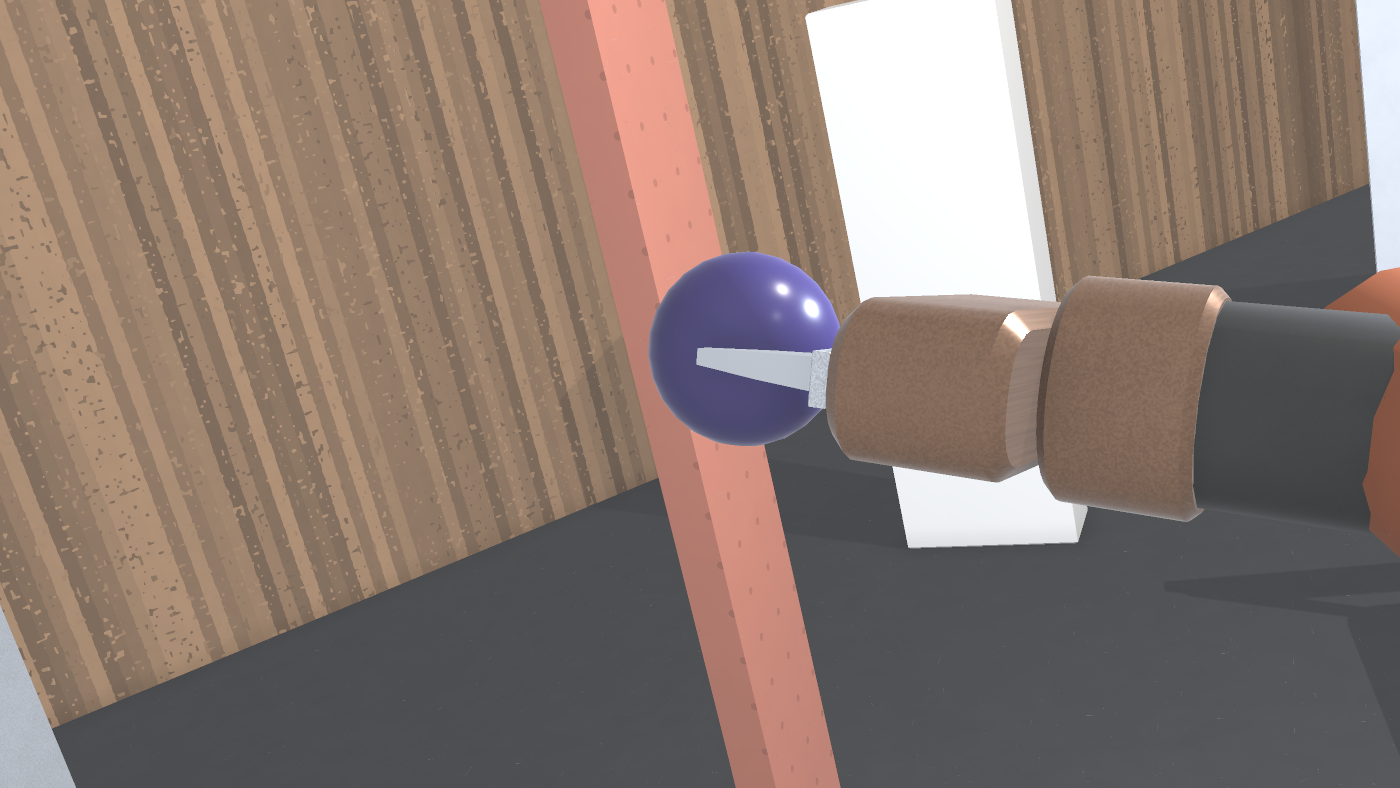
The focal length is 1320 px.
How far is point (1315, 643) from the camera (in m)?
1.858
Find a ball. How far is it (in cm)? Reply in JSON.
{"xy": [738, 319], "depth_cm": 42.3}
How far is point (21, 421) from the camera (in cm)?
243.2
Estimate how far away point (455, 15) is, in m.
2.718
